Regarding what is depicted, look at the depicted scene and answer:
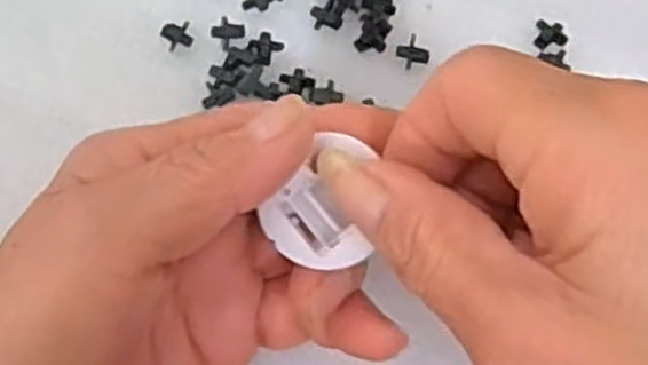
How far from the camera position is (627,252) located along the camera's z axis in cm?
16.0

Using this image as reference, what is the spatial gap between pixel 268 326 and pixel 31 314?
7.2cm

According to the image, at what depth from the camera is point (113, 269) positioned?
189 millimetres

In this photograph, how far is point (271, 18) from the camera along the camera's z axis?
286mm

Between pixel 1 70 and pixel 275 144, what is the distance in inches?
4.50

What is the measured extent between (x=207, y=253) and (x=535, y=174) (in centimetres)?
9.7

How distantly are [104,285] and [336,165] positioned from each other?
0.199 feet

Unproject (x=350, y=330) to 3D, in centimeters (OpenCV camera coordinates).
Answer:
(0.6, 3.6, 22.5)

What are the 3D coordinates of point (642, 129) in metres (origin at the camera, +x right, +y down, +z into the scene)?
(0.054, -0.009, 0.161)

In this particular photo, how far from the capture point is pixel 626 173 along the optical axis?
0.16 m

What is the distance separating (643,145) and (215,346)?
125 mm

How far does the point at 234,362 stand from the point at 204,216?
5.8cm

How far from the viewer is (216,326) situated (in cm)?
23.8

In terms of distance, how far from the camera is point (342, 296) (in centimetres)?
22.7

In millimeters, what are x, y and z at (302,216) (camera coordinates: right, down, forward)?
(-6, 9, 228)

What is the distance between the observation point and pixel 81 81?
27.3 centimetres

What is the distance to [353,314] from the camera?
0.743ft

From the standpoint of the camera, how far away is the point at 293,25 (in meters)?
0.29
